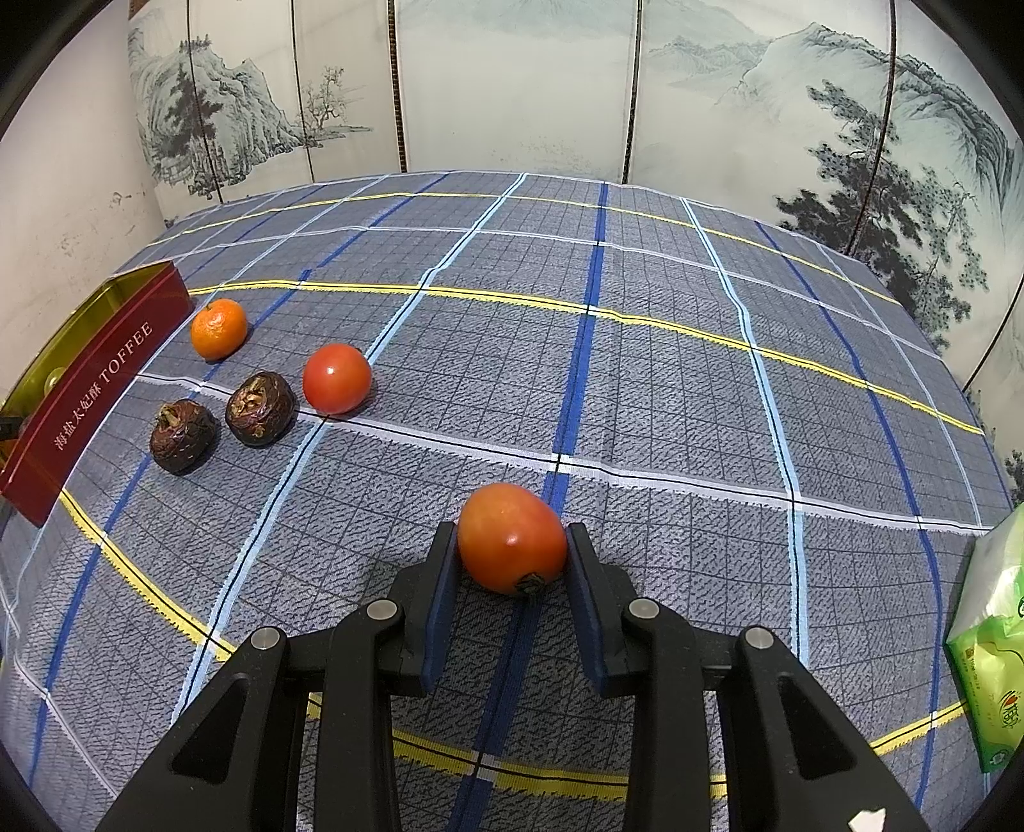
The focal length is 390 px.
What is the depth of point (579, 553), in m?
0.099
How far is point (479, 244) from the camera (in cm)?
28.0
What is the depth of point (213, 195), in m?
1.001
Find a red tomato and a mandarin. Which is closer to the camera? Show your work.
Red tomato: pixel (512, 543), depth ~ 9.9 cm
Mandarin: pixel (219, 328), depth ~ 18.2 cm
Comparison: 9.9 < 18.2
Closer to the camera: red tomato
